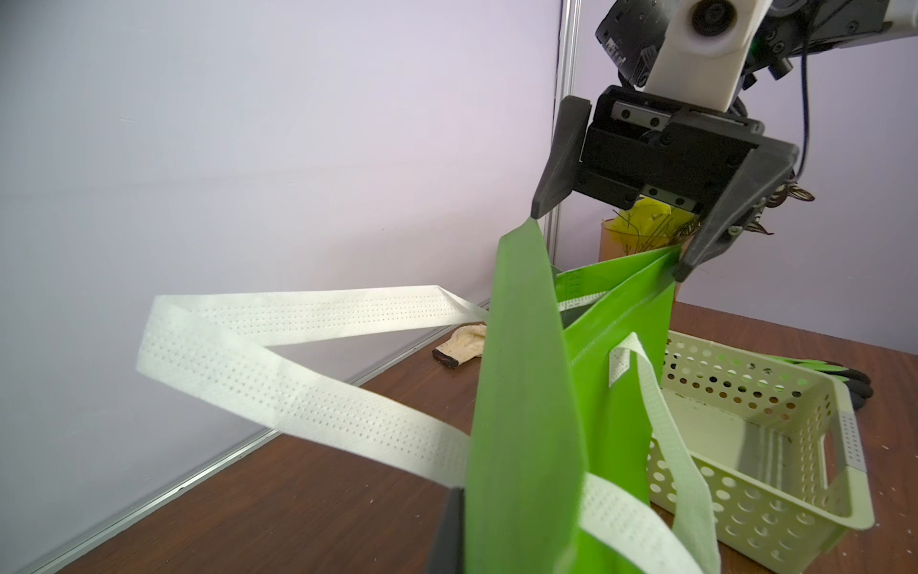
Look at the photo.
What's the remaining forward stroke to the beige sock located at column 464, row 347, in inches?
~15.3 inches
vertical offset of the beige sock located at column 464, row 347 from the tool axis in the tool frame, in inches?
down: 8.1 inches
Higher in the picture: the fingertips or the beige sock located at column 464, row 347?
the beige sock located at column 464, row 347
